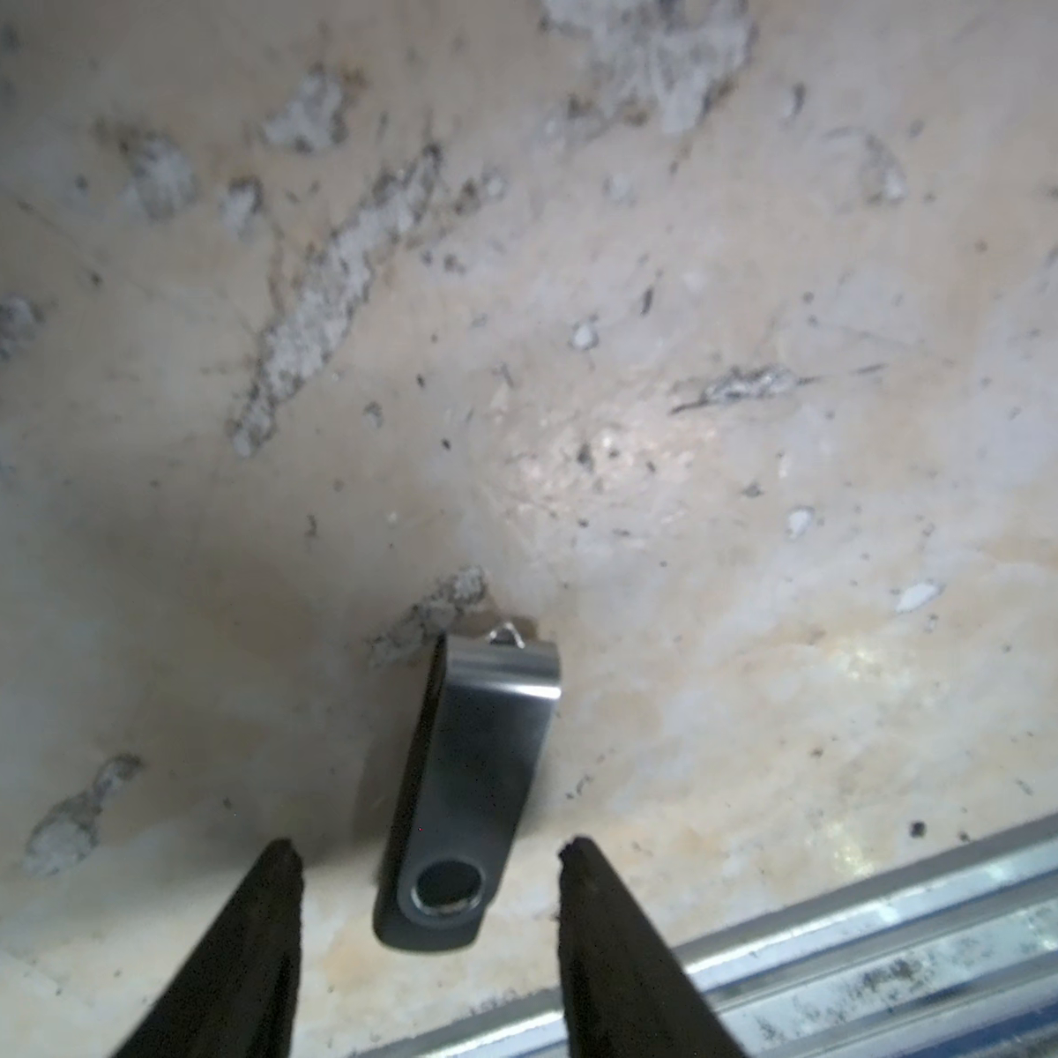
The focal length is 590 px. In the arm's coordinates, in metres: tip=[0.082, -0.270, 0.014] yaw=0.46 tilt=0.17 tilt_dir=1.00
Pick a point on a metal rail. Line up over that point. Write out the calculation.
Metal rail: at (996, 896)
Spot straight below the gripper: (450, 864)
Gap right in the image ~ 0.121 m
Gap up in the image ~ -0.037 m
Image right, in the arm's axes = (cos(yaw), sin(yaw)) = (cos(0.46), sin(0.46)) = (0.896, 0.444)
Image up, in the arm's axes = (-sin(yaw), cos(yaw)) = (-0.444, 0.896)
Move = gap right * image right + gap up * image up = 0.121 * (0.896, 0.444) + (-0.037) * (-0.444, 0.896) = (0.125, 0.021) m
Goal = tip + move = (0.082, -0.270) + (0.125, 0.021) = (0.207, -0.249) m
Distance to move = sqrt(0.125**2 + 0.021**2) = 0.127 m
Already lined up (within 0.02 m)? 0.127 >= 0.02, so no
